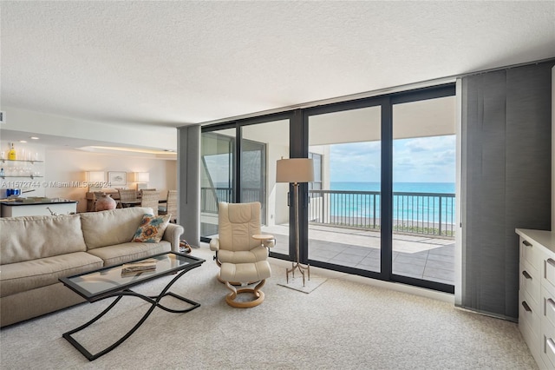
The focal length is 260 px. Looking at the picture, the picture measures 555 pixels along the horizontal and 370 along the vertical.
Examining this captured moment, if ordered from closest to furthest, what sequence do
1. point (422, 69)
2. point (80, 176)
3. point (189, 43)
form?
1. point (189, 43)
2. point (422, 69)
3. point (80, 176)

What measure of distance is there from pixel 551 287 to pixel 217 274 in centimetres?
329

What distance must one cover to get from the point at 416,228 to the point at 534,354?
3660 millimetres

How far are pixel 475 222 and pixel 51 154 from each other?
10.1 m

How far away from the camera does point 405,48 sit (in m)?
2.15

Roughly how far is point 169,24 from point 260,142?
10.3 feet

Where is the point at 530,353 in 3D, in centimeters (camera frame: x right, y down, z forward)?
(188, 126, 195)

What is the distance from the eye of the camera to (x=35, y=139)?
5.11 metres

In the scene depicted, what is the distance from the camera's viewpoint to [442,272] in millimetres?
3568

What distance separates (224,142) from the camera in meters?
5.08

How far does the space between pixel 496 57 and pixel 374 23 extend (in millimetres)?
1314

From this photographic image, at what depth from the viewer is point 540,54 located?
7.22ft

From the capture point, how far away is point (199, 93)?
3295 mm

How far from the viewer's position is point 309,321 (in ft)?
7.91

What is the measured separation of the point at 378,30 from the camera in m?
1.90

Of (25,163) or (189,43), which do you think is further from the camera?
(25,163)

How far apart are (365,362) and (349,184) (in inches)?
114

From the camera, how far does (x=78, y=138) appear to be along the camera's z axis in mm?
4809

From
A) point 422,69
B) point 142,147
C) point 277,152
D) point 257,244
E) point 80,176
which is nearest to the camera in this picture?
point 422,69

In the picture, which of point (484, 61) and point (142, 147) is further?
point (142, 147)

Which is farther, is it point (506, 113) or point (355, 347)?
point (506, 113)

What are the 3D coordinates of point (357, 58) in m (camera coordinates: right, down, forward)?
(0.72, -1.13, 2.35)

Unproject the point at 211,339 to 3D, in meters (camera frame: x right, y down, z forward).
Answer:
(-0.54, 1.25, 2.13)
